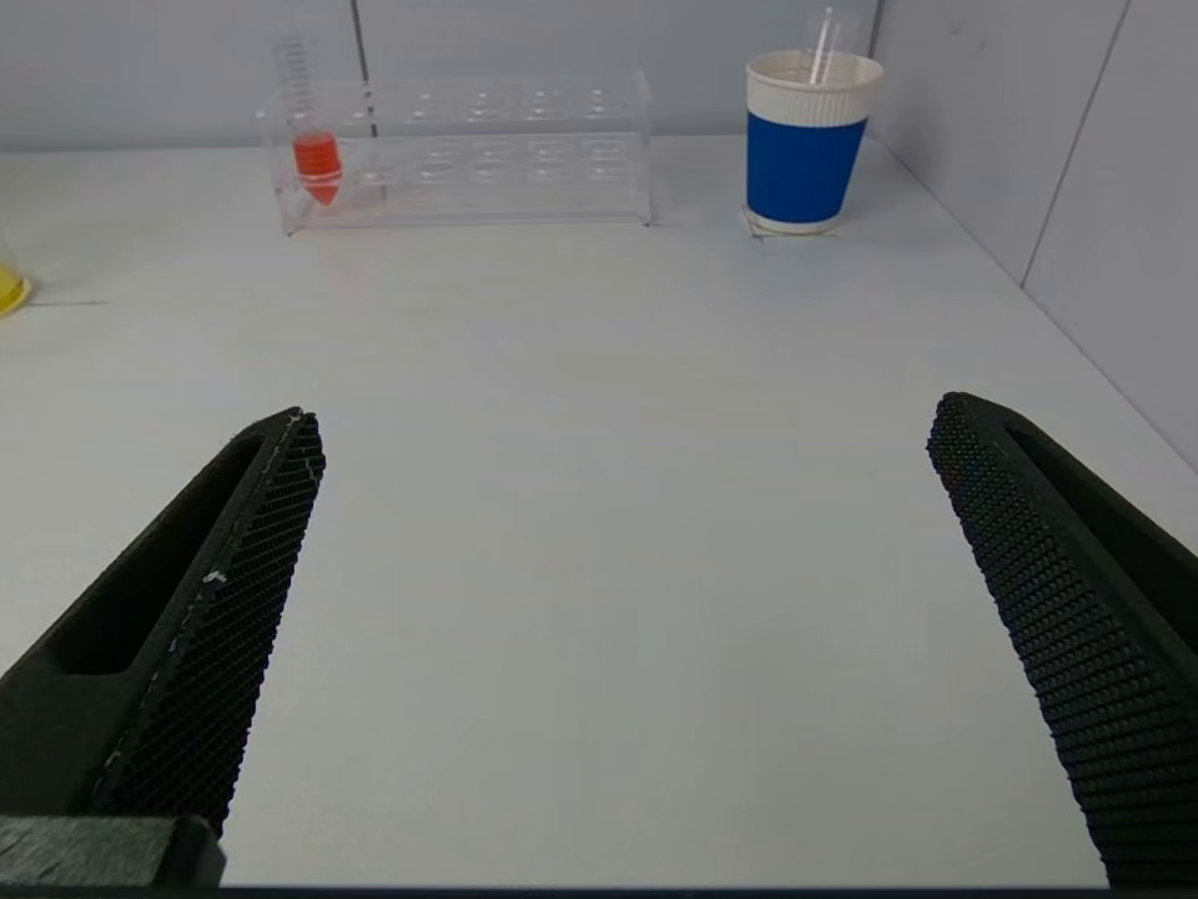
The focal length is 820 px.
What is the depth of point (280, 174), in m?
0.506
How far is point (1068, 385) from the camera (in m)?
0.376
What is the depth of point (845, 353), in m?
0.398
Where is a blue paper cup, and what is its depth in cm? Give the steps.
Location: (804, 116)
Edge pixels: (748, 142), (860, 143)
Apparent span = √((860 − 748)² + (143 − 142)²) = 112 px
True span ≈ 6.4 cm
Depth = focal length × true span ÷ apparent span = 820 × 6.4 ÷ 112 = 46.9 cm
